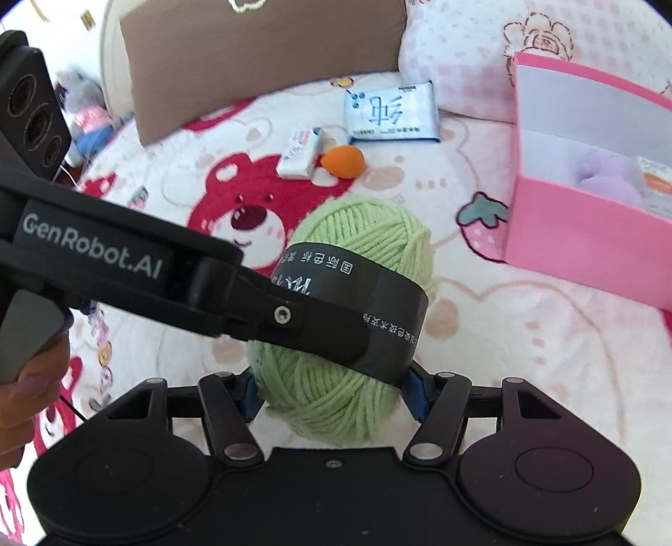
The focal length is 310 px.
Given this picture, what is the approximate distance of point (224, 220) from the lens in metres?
0.376

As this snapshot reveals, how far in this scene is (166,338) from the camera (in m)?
0.316

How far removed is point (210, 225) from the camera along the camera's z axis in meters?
0.381

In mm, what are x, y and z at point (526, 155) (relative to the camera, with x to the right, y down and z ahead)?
(216, -151, 274)

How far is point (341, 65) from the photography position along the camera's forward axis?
40.3 centimetres

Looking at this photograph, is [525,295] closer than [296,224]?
Yes

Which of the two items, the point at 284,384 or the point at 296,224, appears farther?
the point at 296,224

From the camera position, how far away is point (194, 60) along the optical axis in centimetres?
41.5

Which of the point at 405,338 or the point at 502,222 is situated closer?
the point at 405,338

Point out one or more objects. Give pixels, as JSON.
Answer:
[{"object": "lilac yarn ball", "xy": [605, 172]}]

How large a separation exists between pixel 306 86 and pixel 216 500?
0.554 metres

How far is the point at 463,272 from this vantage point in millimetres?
251

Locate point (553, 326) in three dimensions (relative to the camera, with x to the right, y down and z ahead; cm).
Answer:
(17.7, 2.9, 20.4)

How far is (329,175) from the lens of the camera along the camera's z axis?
355mm

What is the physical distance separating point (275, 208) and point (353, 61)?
28.4 cm

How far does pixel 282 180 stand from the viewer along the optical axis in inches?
14.64

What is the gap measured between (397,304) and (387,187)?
0.243 metres

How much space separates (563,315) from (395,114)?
28.6 cm
